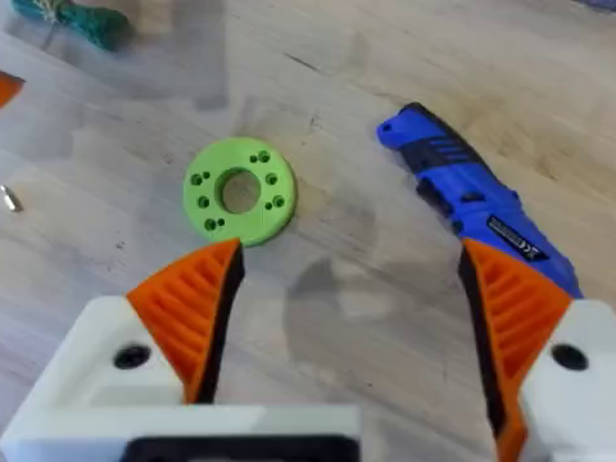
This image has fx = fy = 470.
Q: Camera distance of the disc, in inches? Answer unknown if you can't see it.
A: 15.3
